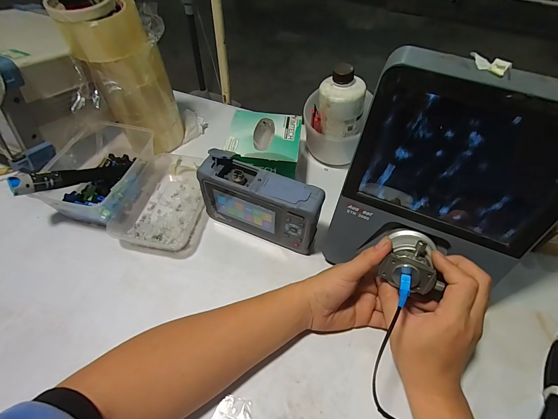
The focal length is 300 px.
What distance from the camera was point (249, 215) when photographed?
0.42 metres

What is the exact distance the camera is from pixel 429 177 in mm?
307

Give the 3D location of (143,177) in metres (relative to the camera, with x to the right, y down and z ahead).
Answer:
(-0.234, -0.056, 0.510)

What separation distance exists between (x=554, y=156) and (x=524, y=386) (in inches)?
10.71

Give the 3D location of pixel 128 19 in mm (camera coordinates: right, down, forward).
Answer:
(-210, -265, 413)

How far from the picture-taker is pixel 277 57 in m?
2.28

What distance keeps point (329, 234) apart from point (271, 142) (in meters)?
0.18

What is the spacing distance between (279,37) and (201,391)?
2.59 meters

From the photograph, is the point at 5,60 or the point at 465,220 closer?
the point at 465,220

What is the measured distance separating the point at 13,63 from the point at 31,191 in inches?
6.49

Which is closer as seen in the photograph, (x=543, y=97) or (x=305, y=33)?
(x=543, y=97)

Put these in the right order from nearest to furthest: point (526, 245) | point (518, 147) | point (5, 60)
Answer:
1. point (518, 147)
2. point (526, 245)
3. point (5, 60)

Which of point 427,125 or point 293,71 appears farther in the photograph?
point 293,71

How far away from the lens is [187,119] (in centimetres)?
58.1

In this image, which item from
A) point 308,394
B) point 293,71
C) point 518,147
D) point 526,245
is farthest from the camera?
point 293,71

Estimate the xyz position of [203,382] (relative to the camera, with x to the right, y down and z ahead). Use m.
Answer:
(-0.073, 0.169, 0.288)

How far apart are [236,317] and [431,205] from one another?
245mm

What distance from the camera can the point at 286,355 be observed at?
0.36m

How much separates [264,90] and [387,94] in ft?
5.48

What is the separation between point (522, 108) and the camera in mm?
241

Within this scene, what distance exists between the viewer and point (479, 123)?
0.26m

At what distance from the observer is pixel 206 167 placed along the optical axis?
1.296ft

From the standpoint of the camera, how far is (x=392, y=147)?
0.30 metres
